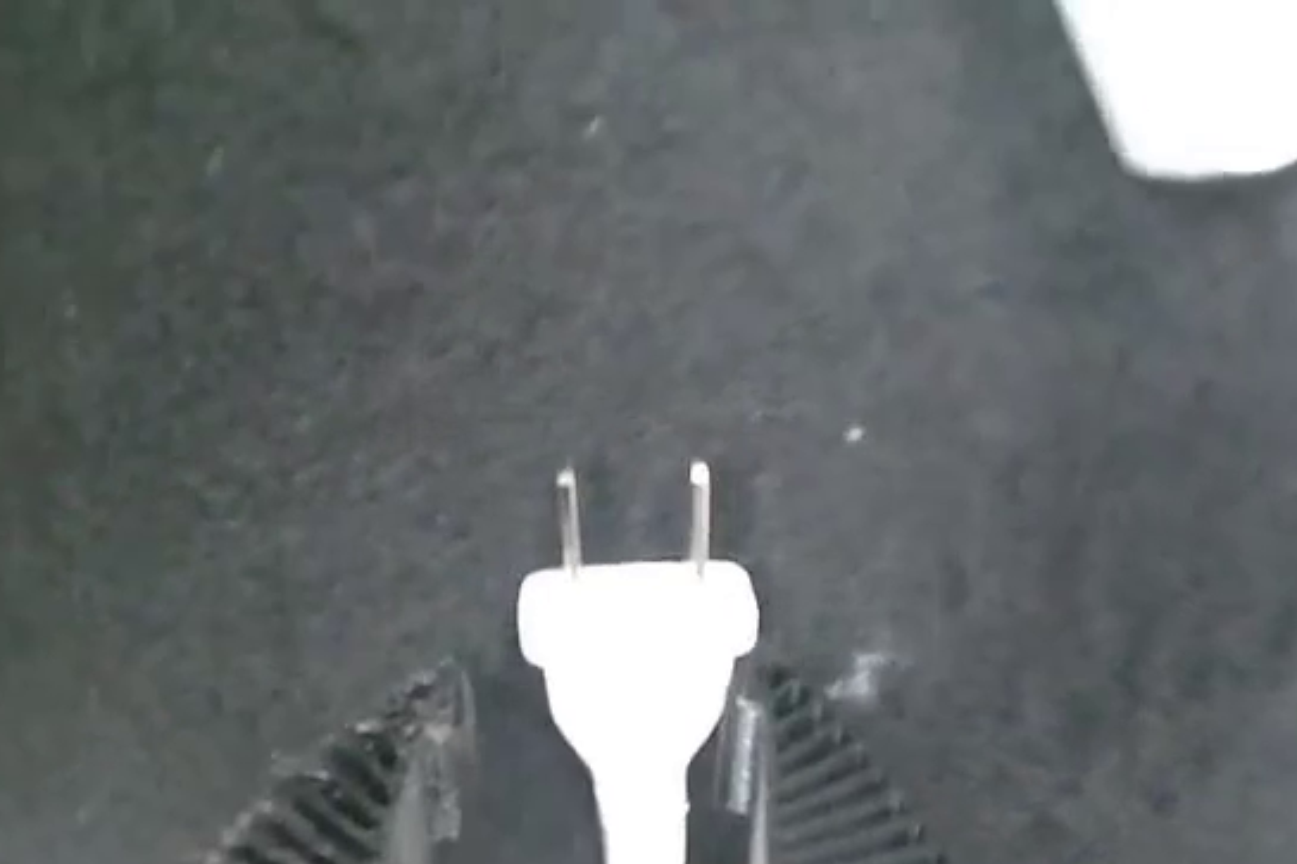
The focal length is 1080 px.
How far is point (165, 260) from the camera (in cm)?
10.6
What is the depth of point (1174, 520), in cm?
11.9
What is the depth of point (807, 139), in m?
0.10
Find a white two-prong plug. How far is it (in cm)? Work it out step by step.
Location: (636, 643)
Edges: (550, 702), (758, 622)
Size in the image = √((758 - 550)² + (702 - 622)²) = 223 px
Actual size ≈ 2.4 cm
Distance = focal length · actual size / size in the image = 1080 · 2.4 / 223 = 11.6 cm
